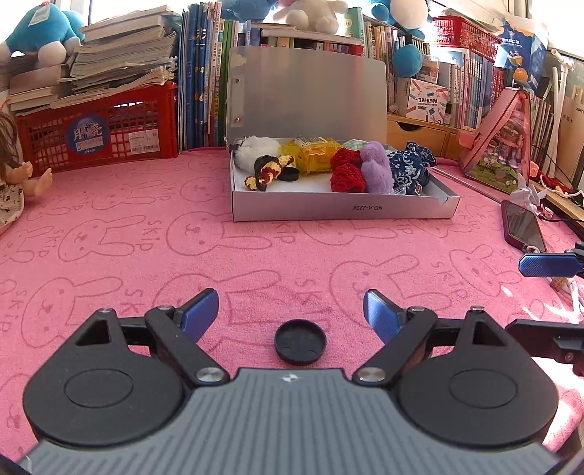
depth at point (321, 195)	0.28 metres
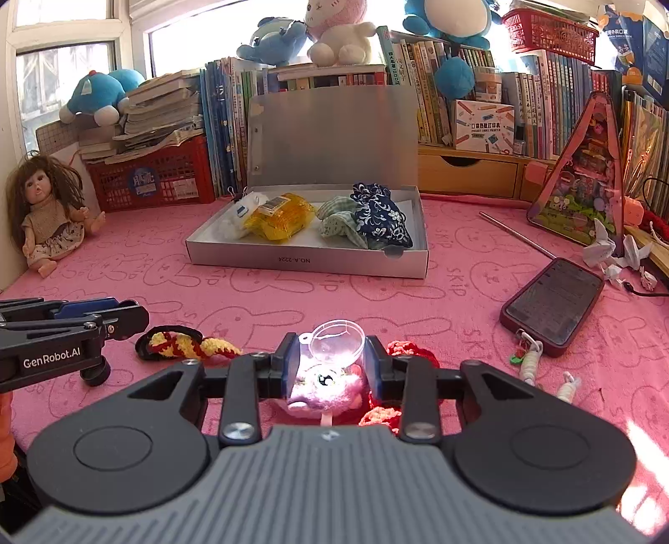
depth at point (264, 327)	0.28 metres
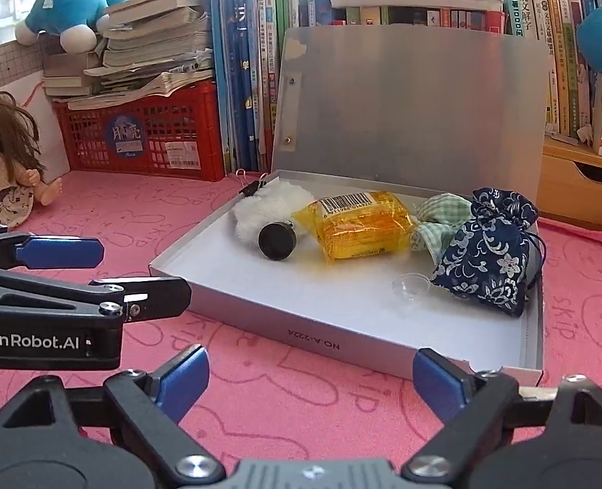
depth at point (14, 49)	0.53 metres
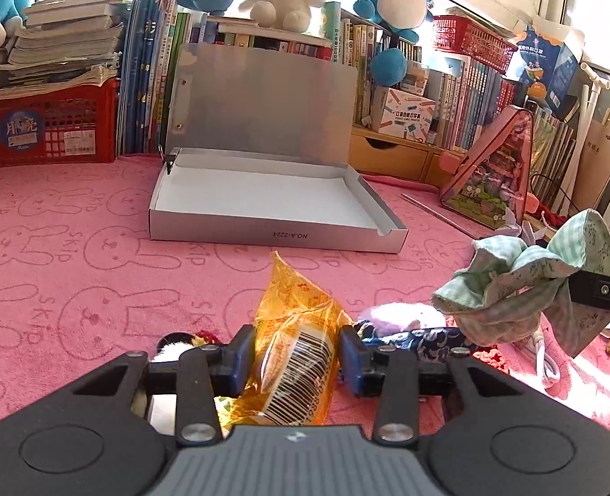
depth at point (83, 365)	0.18 metres
